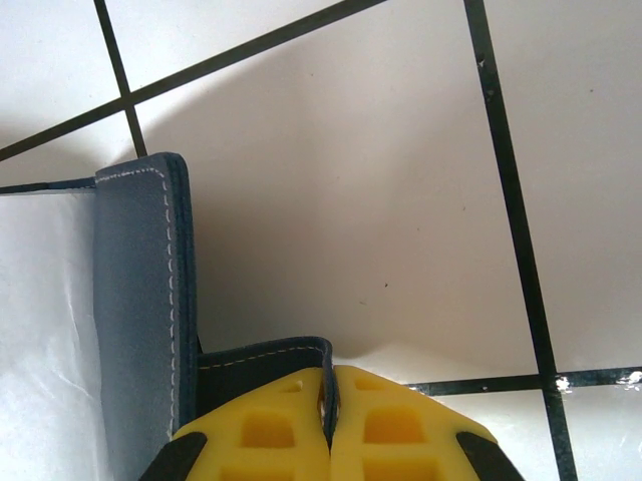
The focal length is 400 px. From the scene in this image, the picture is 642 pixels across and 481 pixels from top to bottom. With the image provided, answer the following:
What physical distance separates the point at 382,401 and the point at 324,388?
1.2 centimetres

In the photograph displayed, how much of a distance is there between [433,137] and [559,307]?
1.96 inches

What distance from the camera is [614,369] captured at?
0.091 m

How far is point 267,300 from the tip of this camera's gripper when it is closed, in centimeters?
3.5

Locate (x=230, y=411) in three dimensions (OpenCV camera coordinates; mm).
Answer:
(-16, 30, 70)

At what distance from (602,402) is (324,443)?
74mm

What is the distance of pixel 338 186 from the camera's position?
10.5cm

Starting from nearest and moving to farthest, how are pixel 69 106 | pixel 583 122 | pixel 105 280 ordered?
pixel 583 122
pixel 105 280
pixel 69 106

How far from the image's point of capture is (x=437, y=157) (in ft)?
0.314

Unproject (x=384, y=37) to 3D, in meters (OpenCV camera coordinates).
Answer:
(0.015, -0.050, 0.095)

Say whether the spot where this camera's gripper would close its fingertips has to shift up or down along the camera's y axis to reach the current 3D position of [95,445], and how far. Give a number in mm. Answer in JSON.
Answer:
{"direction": "down", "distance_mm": 34}

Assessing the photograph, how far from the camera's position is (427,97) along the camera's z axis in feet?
0.309

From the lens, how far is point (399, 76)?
95 millimetres

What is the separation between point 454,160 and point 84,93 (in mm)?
116

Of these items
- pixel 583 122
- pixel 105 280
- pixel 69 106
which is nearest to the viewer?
pixel 583 122

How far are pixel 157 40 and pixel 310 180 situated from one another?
0.062 meters

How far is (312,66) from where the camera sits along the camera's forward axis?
0.102 m

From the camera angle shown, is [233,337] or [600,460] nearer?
[600,460]

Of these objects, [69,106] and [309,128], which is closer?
[309,128]

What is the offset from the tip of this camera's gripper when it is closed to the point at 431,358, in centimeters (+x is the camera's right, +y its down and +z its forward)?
(2.7, -0.4, 1.1)

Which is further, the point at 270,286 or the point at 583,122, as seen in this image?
the point at 270,286

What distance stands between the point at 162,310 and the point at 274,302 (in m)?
0.032

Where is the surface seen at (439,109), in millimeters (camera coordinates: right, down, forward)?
(28, -32, 94)

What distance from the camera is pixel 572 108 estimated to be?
0.280 feet

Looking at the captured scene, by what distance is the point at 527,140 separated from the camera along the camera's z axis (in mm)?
89

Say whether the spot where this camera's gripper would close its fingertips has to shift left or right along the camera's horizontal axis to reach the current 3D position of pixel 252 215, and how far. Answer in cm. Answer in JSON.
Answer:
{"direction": "left", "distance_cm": 2.2}

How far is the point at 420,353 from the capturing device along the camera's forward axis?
0.105 metres
